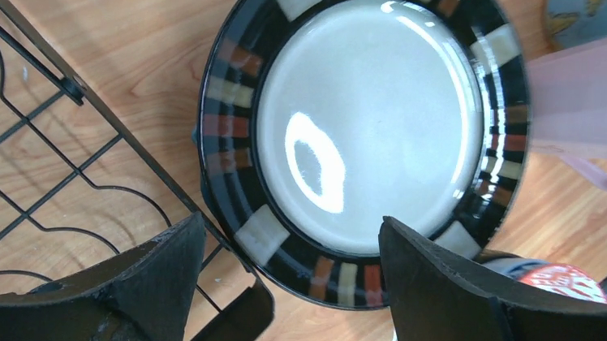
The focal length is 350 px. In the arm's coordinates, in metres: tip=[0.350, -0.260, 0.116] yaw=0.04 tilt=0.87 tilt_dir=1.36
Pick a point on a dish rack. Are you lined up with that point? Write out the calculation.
Dish rack: at (239, 320)
Spot straight below the gripper: (265, 205)
Gap right in the picture ≈ -0.013 m
Gap up in the picture ≈ -0.071 m
Picture right, in the arm's axes = (cos(yaw), sin(yaw)) = (cos(0.04), sin(0.04)) = (0.999, 0.040)
Picture up, in the arm's axes = (-sin(yaw), cos(yaw)) = (-0.040, 0.999)
Move = gap right × picture right + gap up × picture up = -0.013 × (0.999, 0.040) + (-0.071) × (-0.040, 0.999) = (-0.010, -0.071) m
Goal = tip + move = (0.350, -0.260) + (-0.010, -0.071) = (0.340, -0.331) m
Length of the move = √((-0.010)² + (-0.071)²) = 0.072 m
Lined up (within 0.02 m)? 0.072 ≥ 0.02, so no
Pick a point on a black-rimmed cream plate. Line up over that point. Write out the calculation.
Black-rimmed cream plate: at (363, 123)
Spot straight below the gripper: (265, 205)
Gap right in the picture ≈ 0.065 m
Gap up in the picture ≈ 0.049 m
Picture right, in the arm's axes = (cos(yaw), sin(yaw)) = (cos(0.04), sin(0.04)) = (0.999, 0.040)
Picture up, in the arm's axes = (-sin(yaw), cos(yaw)) = (-0.040, 0.999)
Move = gap right × picture right + gap up × picture up = 0.065 × (0.999, 0.040) + 0.049 × (-0.040, 0.999) = (0.063, 0.052) m
Goal = tip + move = (0.350, -0.260) + (0.063, 0.052) = (0.413, -0.208) m
Length of the move = √(0.063² + 0.052²) = 0.082 m
Lined up before the move (within 0.02 m)? 0.082 ≥ 0.02, so no
